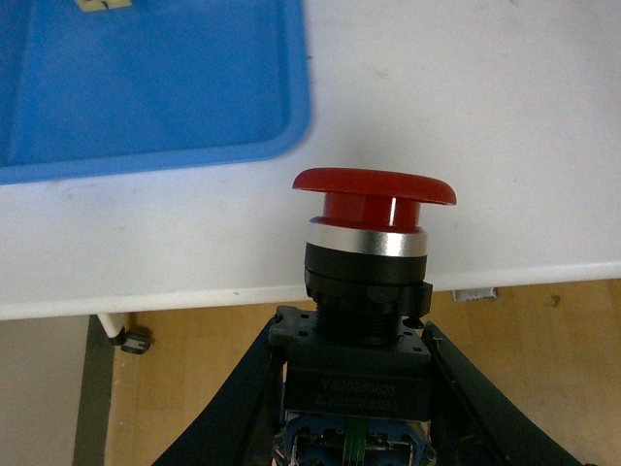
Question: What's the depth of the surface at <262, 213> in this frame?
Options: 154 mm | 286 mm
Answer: 286 mm

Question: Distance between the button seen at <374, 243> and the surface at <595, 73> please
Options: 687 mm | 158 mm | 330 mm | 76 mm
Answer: 330 mm

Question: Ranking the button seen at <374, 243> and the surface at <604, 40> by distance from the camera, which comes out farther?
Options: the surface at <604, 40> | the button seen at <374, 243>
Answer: the surface at <604, 40>

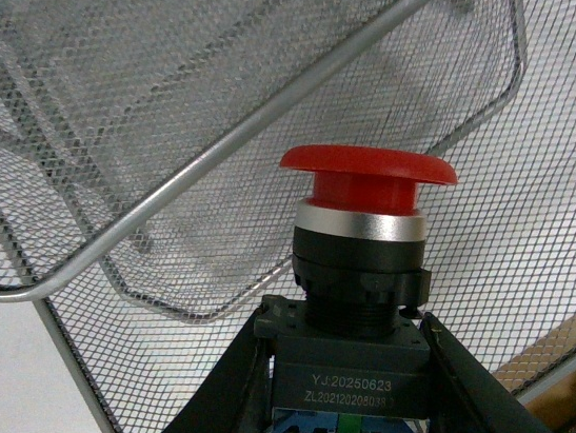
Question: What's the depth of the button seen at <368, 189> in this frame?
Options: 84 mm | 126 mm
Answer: 84 mm

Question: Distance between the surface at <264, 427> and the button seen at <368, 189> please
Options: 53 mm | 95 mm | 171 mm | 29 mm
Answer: 53 mm

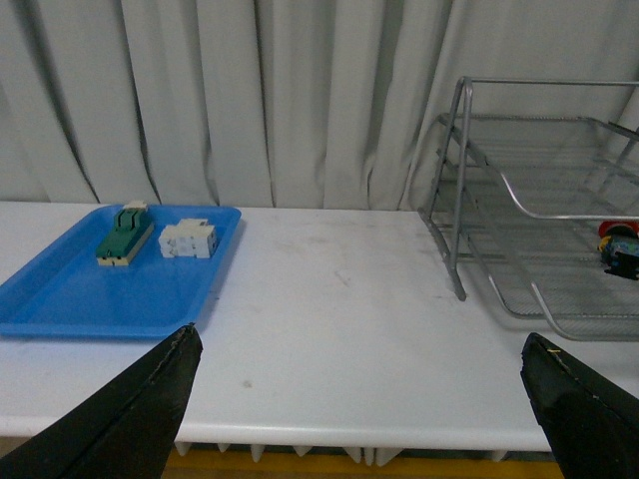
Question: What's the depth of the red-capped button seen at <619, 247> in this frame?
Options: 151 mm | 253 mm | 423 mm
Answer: 423 mm

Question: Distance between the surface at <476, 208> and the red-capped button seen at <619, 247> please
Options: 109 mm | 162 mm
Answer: 162 mm

